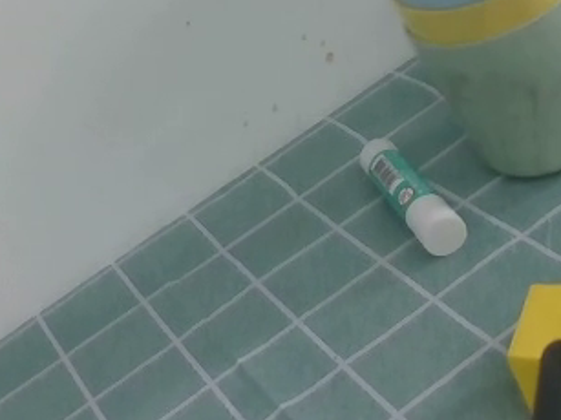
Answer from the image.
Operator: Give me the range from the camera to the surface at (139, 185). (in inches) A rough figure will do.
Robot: About 24 in.
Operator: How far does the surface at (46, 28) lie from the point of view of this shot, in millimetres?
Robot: About 551 mm.
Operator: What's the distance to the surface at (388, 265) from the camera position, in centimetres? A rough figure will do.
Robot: About 53 cm.
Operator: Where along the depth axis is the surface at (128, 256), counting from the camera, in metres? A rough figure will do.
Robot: About 0.62 m.
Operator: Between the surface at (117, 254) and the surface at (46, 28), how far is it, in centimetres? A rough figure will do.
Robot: About 14 cm.
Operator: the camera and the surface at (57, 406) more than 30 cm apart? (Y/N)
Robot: Y.
